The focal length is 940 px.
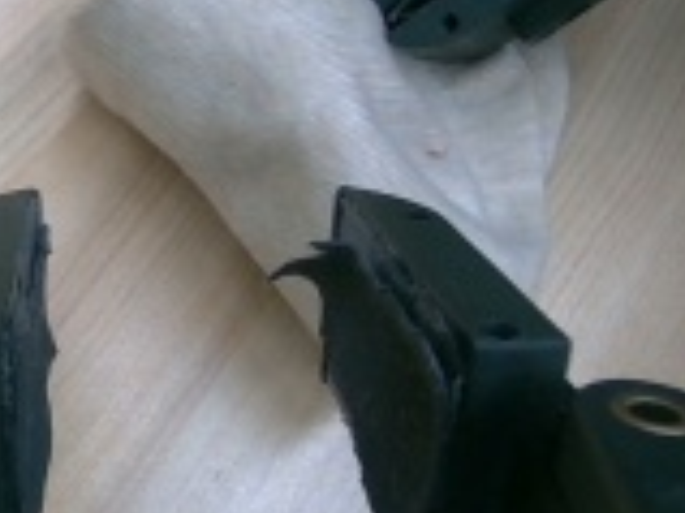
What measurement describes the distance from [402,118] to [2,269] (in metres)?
0.088

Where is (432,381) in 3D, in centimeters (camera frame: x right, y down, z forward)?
(0.7, 1.1, 8.6)

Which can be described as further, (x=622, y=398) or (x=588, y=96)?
(x=588, y=96)

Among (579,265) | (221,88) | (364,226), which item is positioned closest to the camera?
(364,226)

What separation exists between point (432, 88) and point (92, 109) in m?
0.061

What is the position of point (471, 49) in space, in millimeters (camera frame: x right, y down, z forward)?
(21, -36, 173)

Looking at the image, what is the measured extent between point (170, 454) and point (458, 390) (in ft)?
0.291

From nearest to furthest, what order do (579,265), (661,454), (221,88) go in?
(661,454) → (221,88) → (579,265)

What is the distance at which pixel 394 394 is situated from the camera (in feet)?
0.307

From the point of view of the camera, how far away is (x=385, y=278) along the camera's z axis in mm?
98

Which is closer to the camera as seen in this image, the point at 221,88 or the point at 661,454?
the point at 661,454

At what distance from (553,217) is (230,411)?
0.263 feet

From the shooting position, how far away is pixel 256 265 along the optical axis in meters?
0.175

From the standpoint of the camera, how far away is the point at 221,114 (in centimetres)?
15.2

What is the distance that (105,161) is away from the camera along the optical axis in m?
0.168

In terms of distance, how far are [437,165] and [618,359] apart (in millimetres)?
63

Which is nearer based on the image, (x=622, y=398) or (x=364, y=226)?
(x=622, y=398)

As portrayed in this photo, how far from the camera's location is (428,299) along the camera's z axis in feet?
0.297

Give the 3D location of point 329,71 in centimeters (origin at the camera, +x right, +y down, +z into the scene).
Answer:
(-0.3, -2.9, 15.1)

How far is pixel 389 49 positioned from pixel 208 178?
3.8cm

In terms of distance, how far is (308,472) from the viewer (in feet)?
0.555

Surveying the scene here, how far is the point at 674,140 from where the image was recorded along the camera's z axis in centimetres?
22.2

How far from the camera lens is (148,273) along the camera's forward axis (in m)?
0.166
